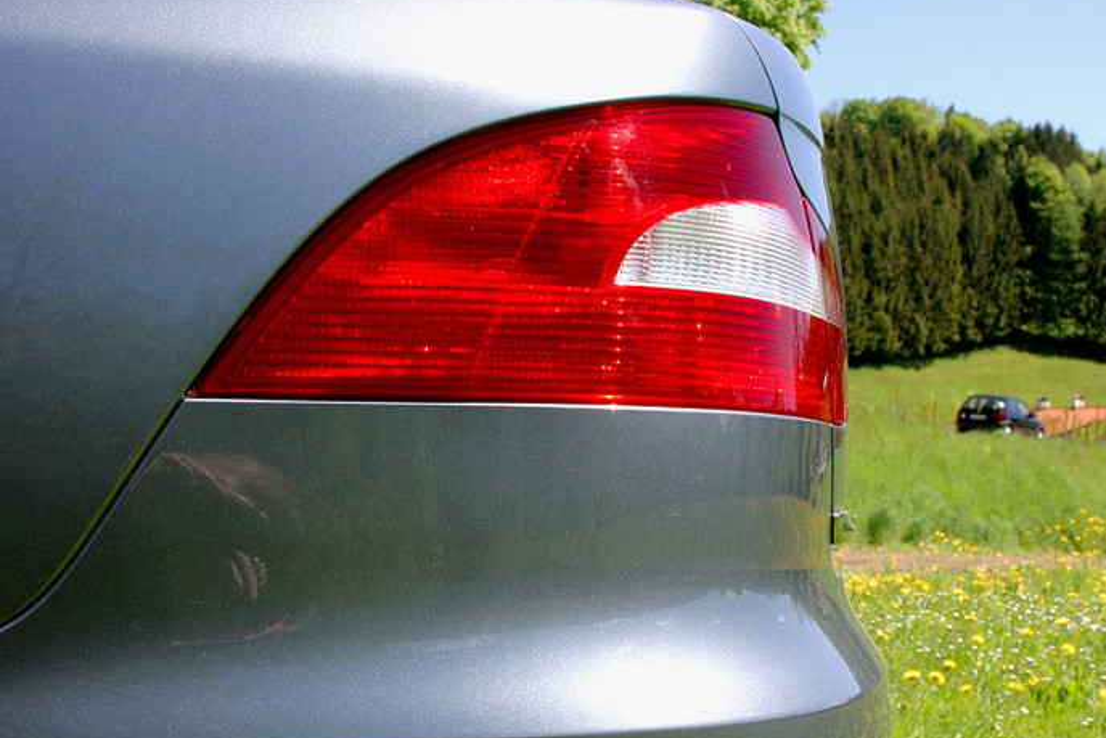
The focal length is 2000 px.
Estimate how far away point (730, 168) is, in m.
1.31
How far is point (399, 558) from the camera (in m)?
1.29
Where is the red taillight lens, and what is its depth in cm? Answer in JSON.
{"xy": [565, 274], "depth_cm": 130.1}
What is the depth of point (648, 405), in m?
1.30
